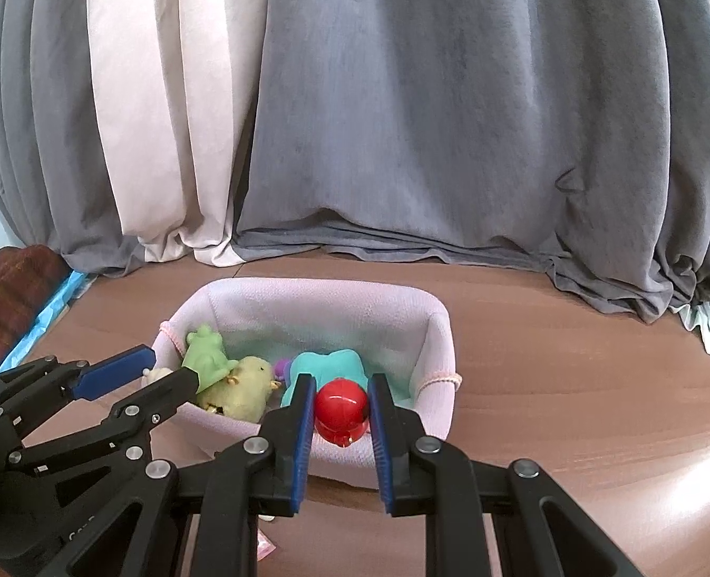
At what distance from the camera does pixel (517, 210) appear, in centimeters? 40.0
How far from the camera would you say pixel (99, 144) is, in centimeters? 42.6
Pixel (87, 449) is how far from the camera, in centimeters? 7.7
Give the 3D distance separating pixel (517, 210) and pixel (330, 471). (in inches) 15.4
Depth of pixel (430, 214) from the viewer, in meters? 0.474
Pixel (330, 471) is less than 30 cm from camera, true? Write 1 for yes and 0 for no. 1
